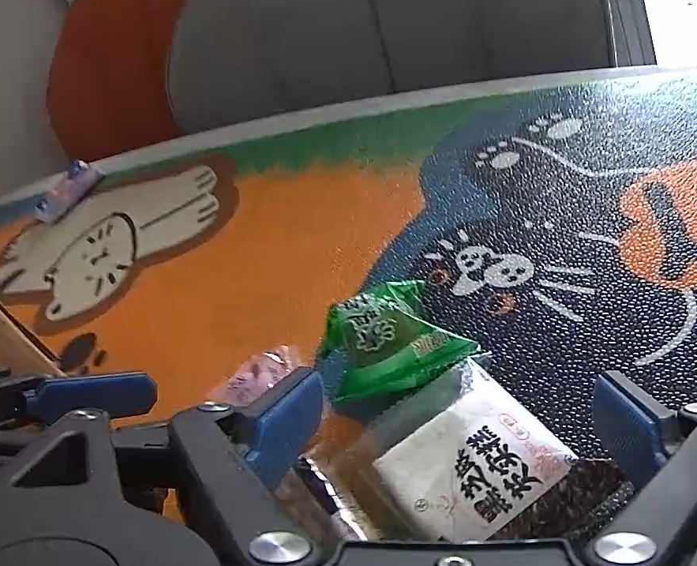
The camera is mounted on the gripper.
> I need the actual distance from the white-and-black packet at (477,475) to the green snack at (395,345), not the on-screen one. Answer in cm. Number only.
6.2
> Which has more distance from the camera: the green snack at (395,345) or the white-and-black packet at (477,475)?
green snack
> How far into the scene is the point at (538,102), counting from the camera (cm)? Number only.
31.9
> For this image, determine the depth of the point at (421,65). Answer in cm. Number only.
54.5
